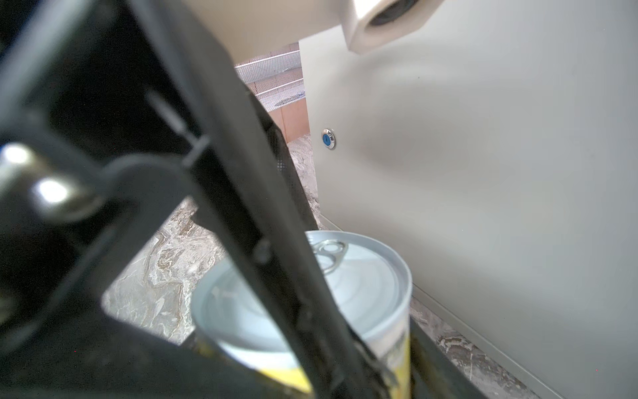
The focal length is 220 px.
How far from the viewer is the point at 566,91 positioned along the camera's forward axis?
4.69 inches

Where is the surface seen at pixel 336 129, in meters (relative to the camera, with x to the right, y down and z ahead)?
(0.042, -0.076, 0.279)

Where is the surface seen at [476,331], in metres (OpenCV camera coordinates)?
(0.186, 0.137, 0.239)

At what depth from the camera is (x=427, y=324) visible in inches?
10.65

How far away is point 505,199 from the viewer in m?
0.164

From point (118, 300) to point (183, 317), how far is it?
0.444 feet

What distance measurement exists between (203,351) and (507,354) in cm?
29.6

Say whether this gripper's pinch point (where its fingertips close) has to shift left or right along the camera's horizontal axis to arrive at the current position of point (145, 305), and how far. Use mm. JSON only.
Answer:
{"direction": "left", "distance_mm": 247}

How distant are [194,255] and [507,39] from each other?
0.470 meters

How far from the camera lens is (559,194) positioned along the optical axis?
138 mm

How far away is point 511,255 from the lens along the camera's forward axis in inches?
6.97

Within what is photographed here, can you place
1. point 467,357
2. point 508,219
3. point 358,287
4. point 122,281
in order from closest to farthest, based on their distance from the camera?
point 358,287 < point 508,219 < point 467,357 < point 122,281

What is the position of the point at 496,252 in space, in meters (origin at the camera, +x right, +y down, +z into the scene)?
(0.161, 0.045, 0.185)

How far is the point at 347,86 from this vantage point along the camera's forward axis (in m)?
0.238

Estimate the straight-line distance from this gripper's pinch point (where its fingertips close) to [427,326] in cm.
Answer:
25.1

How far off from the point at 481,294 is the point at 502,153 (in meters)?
0.136

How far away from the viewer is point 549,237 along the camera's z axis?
0.152 m

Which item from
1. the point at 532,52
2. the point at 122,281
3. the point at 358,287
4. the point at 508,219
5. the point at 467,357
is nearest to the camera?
the point at 358,287

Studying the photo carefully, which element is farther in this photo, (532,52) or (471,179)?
(471,179)

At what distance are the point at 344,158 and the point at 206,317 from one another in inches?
9.98

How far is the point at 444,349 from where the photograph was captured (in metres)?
0.249

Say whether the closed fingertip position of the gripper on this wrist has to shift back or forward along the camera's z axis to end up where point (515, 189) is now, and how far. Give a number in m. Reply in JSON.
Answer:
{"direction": "forward", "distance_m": 0.061}

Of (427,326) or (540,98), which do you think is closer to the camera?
(540,98)

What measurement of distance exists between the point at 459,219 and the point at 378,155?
95 millimetres

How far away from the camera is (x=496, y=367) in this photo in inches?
9.11

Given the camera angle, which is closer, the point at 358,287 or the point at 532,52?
the point at 358,287

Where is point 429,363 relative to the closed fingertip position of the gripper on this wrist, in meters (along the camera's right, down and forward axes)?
(0.039, -0.003, -0.028)
